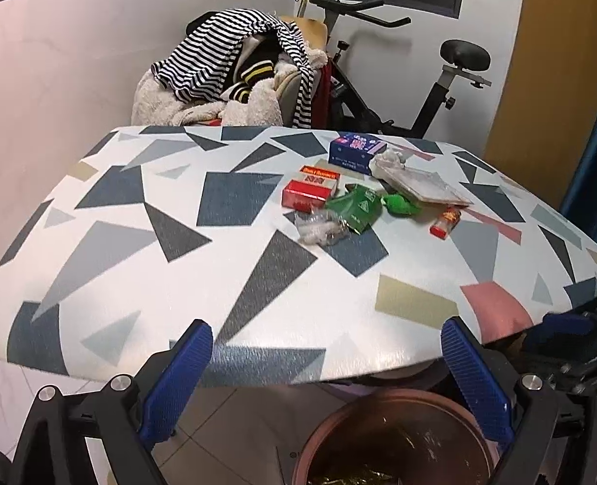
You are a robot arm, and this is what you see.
| the point at (x=336, y=462) z distance from camera (inches) | 16.0 |
| deeper object, the point at (x=425, y=190) vs the point at (x=373, y=10) | point at (x=373, y=10) |
| the point at (x=420, y=198) distance from lens (inches) | 14.1 |
| nearer item, the point at (x=209, y=435) vs the point at (x=166, y=11) | point at (x=209, y=435) |
| the point at (x=172, y=152) observed depth (inches) | 19.4 |
